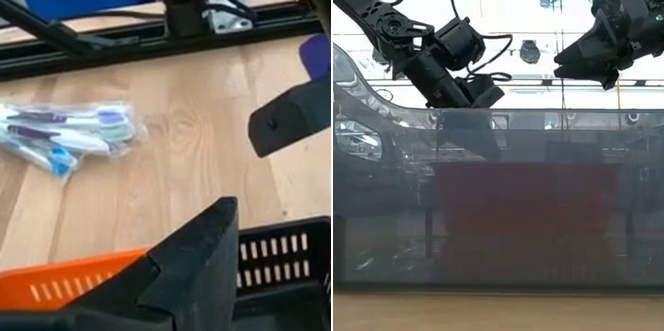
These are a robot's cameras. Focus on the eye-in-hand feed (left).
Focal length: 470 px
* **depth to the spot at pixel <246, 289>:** 12.7 in
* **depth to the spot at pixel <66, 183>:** 18.4 in
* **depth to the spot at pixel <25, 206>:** 17.8 in
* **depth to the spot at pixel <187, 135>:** 18.9 in
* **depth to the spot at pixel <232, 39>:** 23.5 in
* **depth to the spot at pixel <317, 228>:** 11.7 in
